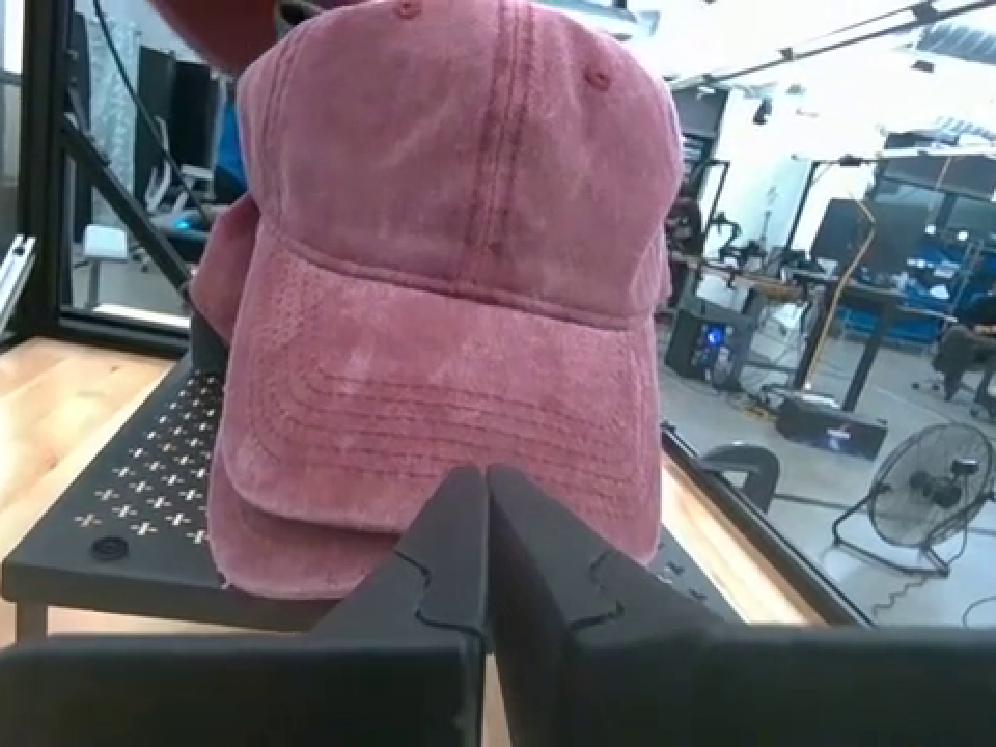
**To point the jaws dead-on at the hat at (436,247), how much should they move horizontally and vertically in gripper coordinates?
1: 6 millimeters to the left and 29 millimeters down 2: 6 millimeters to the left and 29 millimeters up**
2

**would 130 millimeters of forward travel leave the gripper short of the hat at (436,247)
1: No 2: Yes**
1

